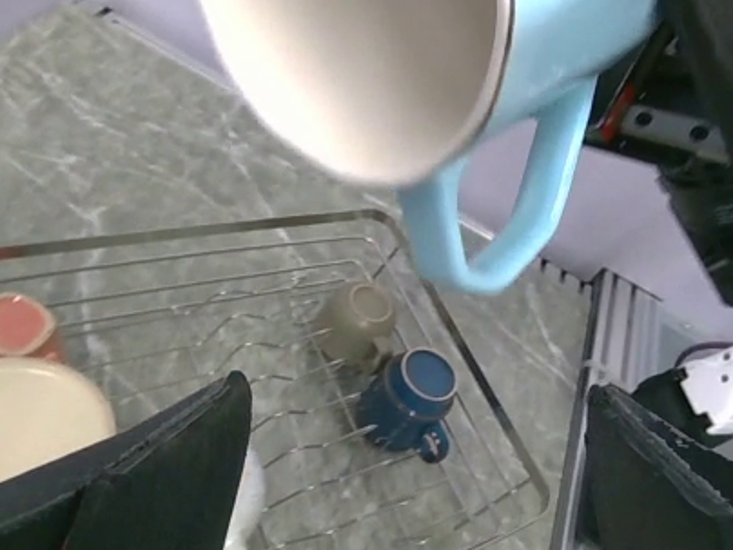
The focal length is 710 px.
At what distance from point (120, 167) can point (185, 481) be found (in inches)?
25.79

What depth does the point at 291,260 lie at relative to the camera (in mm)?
728

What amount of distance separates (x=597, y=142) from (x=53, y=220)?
1.790 feet

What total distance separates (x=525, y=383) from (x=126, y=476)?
2.237 feet

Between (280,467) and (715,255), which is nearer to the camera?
(715,255)

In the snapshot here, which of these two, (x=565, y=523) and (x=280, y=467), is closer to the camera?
(x=280, y=467)

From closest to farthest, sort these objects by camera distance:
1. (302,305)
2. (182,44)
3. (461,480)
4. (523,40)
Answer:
(523,40), (461,480), (302,305), (182,44)

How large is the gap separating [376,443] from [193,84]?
18.66 inches

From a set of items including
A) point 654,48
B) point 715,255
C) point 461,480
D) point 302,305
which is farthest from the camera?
point 302,305

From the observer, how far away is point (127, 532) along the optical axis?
9.6cm

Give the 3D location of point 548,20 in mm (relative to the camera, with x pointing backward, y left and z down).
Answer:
(-118, -31, -42)

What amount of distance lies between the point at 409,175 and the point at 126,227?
0.59 metres

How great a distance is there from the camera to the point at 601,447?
0.429ft

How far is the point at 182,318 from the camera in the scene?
64.2cm

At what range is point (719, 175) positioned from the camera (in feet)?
0.90

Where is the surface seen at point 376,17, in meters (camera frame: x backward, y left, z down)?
(-0.140, -0.002, -0.050)

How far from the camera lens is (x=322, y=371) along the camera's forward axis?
0.66 meters

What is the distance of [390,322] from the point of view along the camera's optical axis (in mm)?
621

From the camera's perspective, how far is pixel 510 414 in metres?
0.71

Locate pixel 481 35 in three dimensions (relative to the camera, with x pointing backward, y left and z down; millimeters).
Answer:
(-119, -19, -40)

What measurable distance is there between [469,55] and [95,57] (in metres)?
0.77

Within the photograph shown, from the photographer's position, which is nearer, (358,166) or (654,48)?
(358,166)

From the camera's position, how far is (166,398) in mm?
591
